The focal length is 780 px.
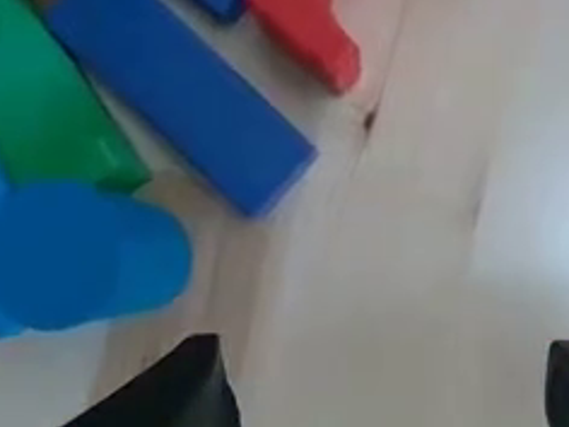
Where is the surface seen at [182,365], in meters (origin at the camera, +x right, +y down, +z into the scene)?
(-0.012, 0.018, 0.094)

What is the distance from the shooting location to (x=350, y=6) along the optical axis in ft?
0.69

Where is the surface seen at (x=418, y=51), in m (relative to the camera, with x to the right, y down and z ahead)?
(0.035, -0.042, 0.208)

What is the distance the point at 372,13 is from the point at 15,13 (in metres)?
0.09

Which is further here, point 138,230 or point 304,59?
point 304,59

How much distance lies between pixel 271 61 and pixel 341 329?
74mm

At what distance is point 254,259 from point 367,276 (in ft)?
0.10

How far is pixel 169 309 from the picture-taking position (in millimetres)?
213

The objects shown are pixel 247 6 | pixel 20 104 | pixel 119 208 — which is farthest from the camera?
pixel 20 104

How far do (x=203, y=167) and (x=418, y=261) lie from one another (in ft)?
0.20

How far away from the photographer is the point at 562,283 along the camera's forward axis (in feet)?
0.66

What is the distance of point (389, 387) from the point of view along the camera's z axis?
205mm

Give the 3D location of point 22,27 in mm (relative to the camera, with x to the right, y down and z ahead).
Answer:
(-65, -46, 200)

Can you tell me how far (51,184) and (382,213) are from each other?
0.09 m

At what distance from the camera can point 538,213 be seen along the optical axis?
0.20 metres

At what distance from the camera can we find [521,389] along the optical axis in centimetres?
20.1

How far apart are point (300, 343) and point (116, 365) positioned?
5.0 centimetres

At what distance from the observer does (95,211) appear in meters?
0.15

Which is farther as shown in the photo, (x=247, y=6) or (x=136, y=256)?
(x=247, y=6)

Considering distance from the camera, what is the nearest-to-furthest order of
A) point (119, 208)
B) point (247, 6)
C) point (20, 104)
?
point (119, 208) → point (247, 6) → point (20, 104)

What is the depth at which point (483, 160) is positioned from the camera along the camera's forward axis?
0.20 m

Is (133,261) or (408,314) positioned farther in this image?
(408,314)

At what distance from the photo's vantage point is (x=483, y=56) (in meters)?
0.21
